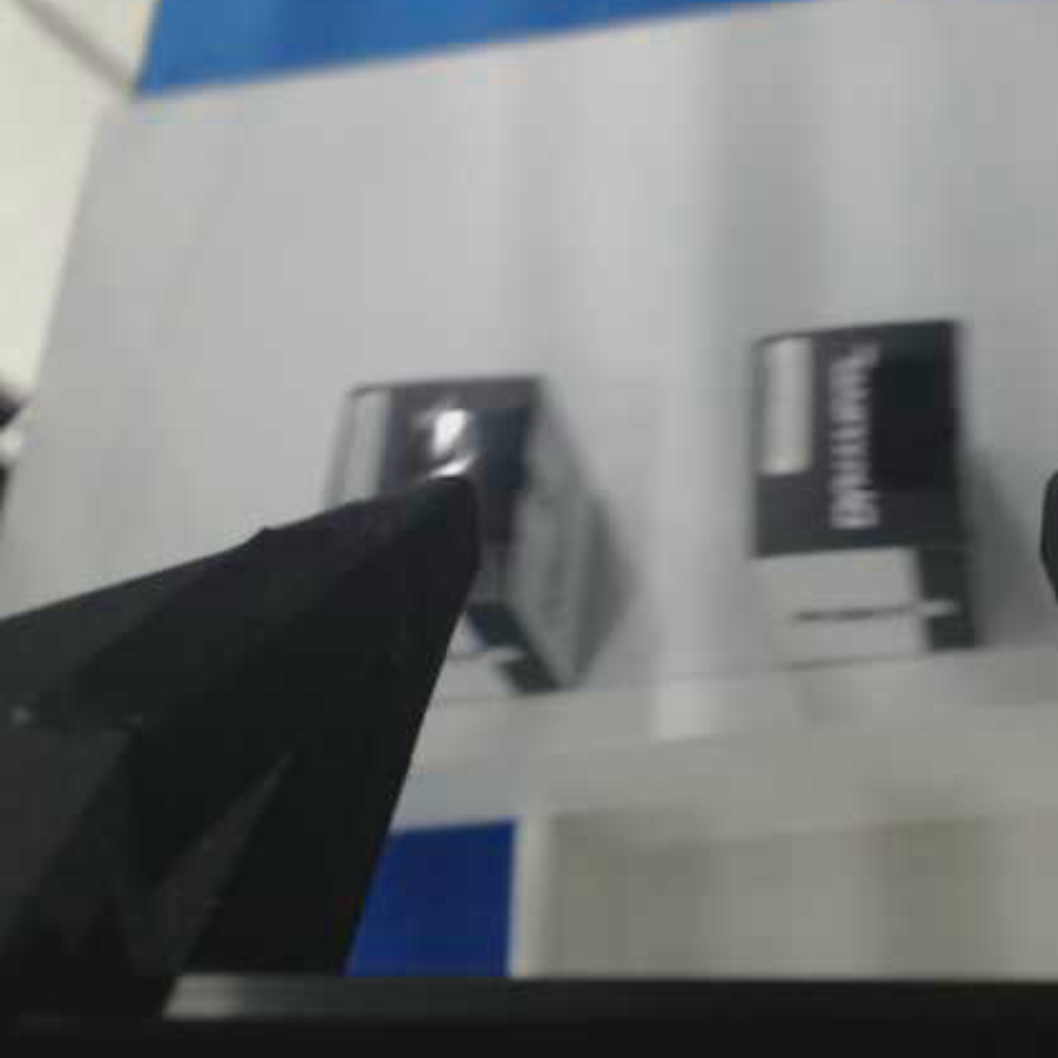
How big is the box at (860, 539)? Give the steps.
Real span ~ 7.6 cm
Opposite edges: (846, 329), (868, 656)
Span in pixels = sqrt((868 - 846)**2 + (656 - 329)**2) = 328 px
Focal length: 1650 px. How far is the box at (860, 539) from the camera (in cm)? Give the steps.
Distance from the camera = focal length * real span / span in pixels = 1650 * 7.6 / 328 = 38.2 cm
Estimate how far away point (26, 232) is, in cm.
171.0
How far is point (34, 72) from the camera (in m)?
1.819
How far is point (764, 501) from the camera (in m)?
0.355
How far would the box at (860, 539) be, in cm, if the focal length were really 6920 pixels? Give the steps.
Distance from the camera = focal length * real span / span in pixels = 6920 * 7.6 / 328 = 160.3 cm
